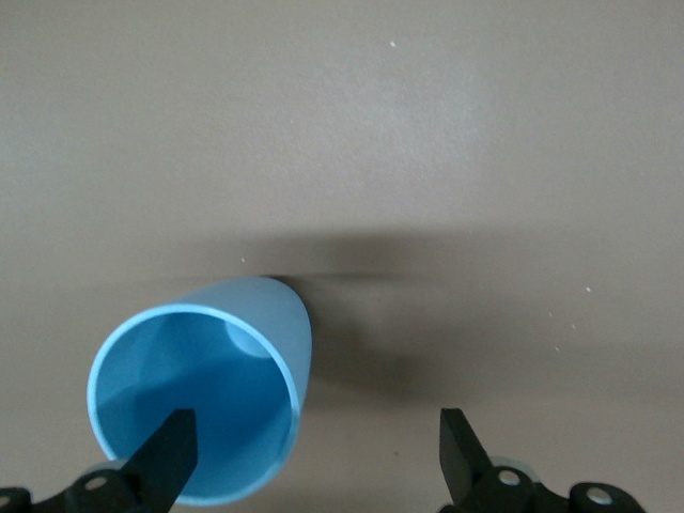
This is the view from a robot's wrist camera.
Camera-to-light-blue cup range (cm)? around 24.3 cm
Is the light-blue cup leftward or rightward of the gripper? left
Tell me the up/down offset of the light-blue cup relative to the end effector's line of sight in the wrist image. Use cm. 0.2 cm up
